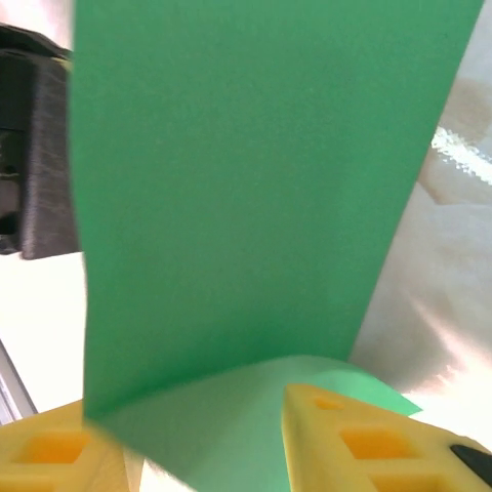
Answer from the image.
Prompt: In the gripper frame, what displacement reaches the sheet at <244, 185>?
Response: Right 0.6cm; up 4.7cm; forward 1.7cm.

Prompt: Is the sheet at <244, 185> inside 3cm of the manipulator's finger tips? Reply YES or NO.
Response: NO.

